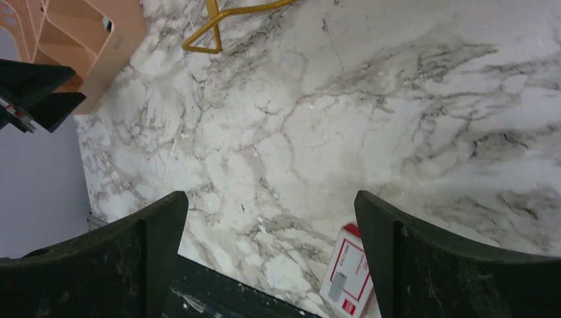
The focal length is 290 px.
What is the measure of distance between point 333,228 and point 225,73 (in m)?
0.186

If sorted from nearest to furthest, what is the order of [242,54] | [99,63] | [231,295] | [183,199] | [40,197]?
[183,199] < [242,54] < [231,295] < [99,63] < [40,197]

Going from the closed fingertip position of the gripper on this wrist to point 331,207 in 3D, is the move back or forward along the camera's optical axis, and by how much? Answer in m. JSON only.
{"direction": "forward", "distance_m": 0.087}

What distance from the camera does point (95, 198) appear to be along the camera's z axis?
2.199 feet

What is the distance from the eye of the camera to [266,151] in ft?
0.902

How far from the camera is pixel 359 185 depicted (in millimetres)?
217

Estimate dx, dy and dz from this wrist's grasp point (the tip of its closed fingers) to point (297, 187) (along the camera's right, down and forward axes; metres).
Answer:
(0.019, 0.005, 0.108)

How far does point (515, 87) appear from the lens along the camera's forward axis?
148 mm

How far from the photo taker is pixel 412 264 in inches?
3.36

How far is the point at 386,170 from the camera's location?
0.201m

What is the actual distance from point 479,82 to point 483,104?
12 millimetres

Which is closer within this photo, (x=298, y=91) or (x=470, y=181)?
(x=470, y=181)

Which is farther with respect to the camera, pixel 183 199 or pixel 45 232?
pixel 45 232

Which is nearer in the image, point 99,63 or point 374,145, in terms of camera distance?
point 374,145

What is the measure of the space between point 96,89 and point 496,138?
0.575m

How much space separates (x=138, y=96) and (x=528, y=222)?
0.469m

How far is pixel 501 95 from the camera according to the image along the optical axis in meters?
0.152

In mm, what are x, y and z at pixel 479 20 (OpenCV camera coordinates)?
(107, -76, 153)

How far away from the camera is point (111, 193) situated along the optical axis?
0.588 metres

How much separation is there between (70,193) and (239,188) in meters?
0.629

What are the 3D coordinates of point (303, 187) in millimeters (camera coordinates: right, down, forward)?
(19, 23, 253)

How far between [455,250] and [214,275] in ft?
1.173

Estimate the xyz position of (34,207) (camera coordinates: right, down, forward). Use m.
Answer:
(-0.575, 0.109, 0.660)

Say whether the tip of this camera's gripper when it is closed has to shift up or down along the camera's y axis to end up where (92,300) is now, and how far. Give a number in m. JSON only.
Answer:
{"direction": "down", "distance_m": 0.018}

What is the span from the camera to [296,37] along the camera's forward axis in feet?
0.759

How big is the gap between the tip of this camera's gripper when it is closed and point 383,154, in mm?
95

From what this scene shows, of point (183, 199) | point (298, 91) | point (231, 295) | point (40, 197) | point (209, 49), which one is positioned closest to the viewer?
point (183, 199)
